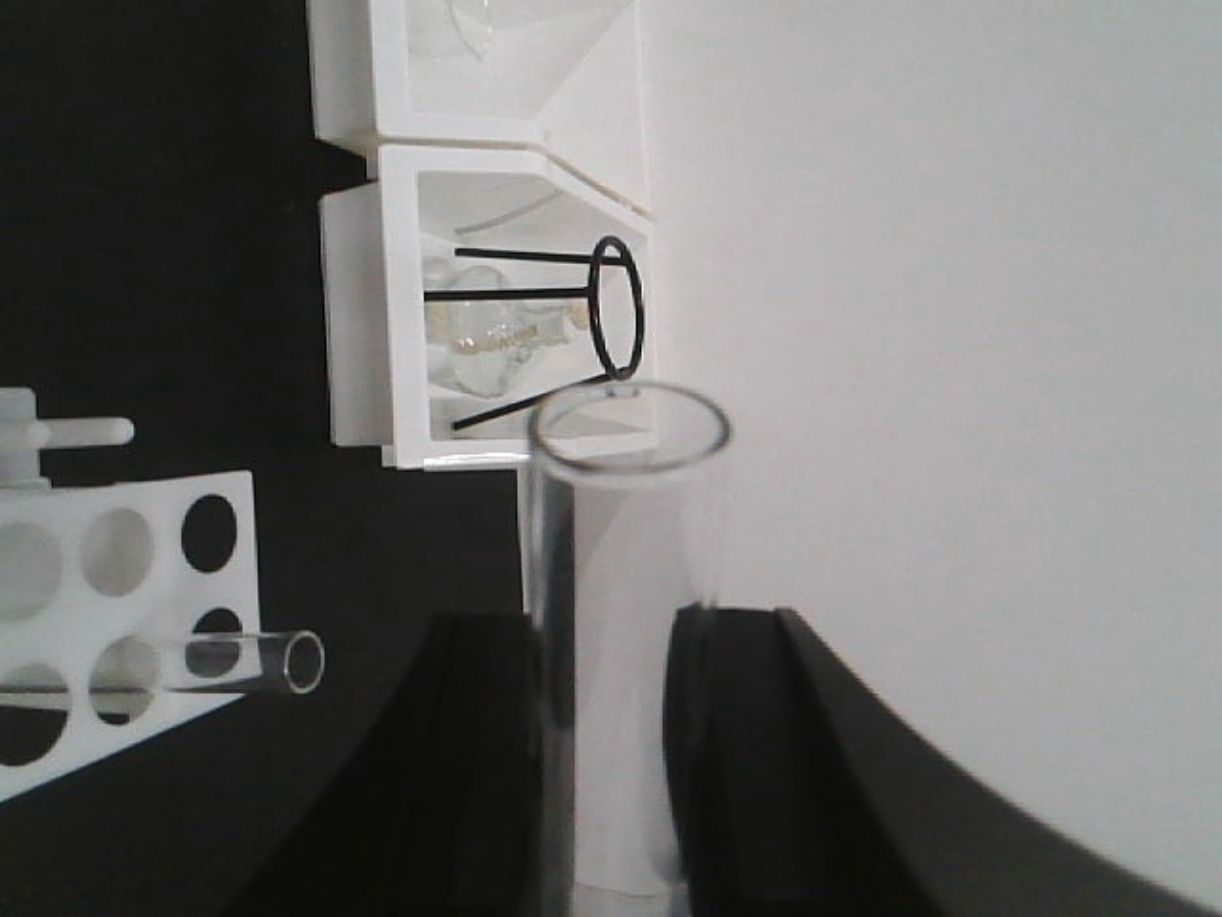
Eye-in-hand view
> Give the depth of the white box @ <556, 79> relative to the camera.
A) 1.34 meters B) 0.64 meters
B
